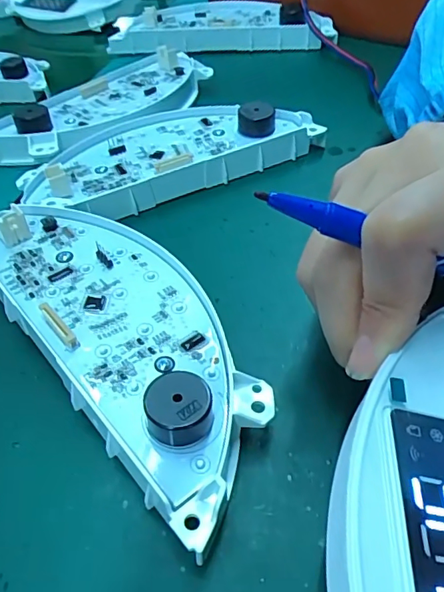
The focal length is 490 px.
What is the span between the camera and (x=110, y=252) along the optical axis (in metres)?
0.211

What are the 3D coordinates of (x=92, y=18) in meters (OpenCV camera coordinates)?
(-0.134, -0.284, 0.517)

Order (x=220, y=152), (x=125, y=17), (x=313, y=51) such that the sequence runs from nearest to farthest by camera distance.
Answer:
(x=220, y=152)
(x=313, y=51)
(x=125, y=17)

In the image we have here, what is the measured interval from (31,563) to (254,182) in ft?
0.705

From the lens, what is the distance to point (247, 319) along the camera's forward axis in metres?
0.207

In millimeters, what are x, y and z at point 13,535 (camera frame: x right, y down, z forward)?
(-65, 75, 149)

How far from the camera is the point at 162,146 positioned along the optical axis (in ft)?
0.942

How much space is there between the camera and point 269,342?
197 mm

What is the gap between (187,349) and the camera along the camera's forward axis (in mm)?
175

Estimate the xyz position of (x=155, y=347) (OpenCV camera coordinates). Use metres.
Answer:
(-0.024, 0.019, 0.177)

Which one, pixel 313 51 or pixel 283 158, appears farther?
pixel 313 51

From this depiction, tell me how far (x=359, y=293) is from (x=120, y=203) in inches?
6.05

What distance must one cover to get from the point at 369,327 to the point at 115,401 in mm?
84

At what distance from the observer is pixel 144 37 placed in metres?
0.422

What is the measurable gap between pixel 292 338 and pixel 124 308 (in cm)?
6.8

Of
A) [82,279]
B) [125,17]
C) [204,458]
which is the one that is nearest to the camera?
[204,458]

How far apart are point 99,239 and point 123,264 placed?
20 mm

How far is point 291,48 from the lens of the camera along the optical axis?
1.341ft

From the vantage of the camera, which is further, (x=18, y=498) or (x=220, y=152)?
(x=220, y=152)

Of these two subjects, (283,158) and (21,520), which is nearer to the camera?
(21,520)

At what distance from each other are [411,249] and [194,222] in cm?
15.1

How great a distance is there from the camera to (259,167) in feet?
0.935

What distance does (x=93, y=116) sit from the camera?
0.316 meters
